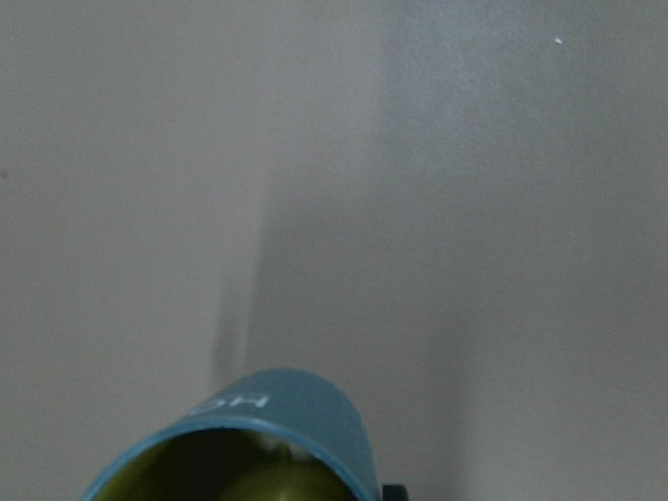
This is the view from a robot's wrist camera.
Tell me if point x=397, y=52 is beyond 20 inches from the camera.
A: Yes
B: No
=> B
Point x=459, y=275 is how far from the camera?
A: 10.2 inches
B: 18.8 inches
=> A
Report the depth value at point x=406, y=246.
A: 10.4 inches
B: 5.7 inches
C: 19.2 inches
D: 3.1 inches
=> A
Could you estimate how much farther point x=32, y=277 is from the camera than point x=526, y=99?
A: 2.9 inches
B: 1.2 inches
C: 1.9 inches
=> C
In the actual world, point x=406, y=246 is how far from point x=211, y=395?
A: 3.4 inches
B: 9.2 inches
C: 5.6 inches
=> C
Compared with point x=636, y=432, is point x=211, y=395 farther from the camera?
A: No
B: Yes
=> B
